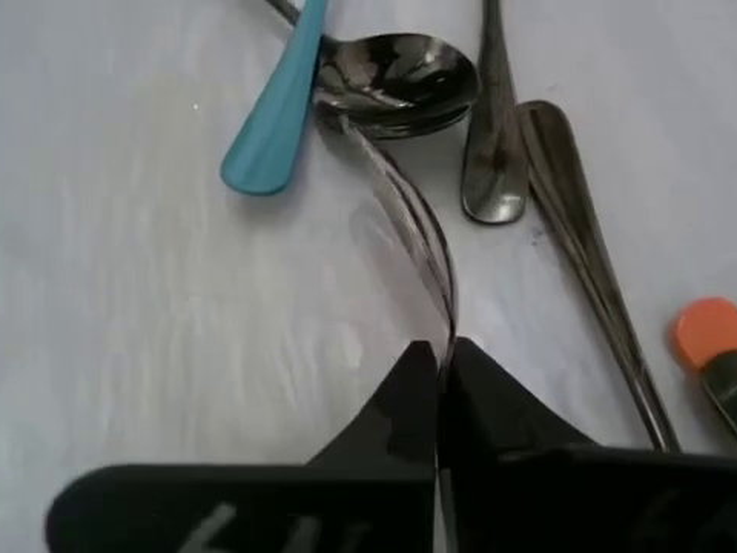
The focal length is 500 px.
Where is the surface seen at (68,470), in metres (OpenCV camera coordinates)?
(-0.058, 0.038, 0.096)

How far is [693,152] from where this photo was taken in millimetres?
116

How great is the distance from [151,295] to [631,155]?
0.11 metres

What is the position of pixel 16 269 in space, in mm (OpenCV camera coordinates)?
(-83, -2, 118)

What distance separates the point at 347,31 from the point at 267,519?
13.2 cm

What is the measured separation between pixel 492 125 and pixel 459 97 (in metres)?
0.01

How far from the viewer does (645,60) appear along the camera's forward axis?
12.5cm

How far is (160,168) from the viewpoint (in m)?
0.12

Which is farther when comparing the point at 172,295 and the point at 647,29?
the point at 647,29

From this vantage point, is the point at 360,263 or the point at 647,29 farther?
the point at 647,29

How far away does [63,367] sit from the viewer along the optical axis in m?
0.10

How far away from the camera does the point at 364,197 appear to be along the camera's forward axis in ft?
0.38

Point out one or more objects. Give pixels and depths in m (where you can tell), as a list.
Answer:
- teal-handled spoon [275, 106]: 0.119 m
- dark shiny bowl [396, 76]

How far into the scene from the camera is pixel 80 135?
130 mm

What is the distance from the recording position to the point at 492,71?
126 millimetres

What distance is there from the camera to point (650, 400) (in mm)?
97

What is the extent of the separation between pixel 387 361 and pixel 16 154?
11.0 centimetres
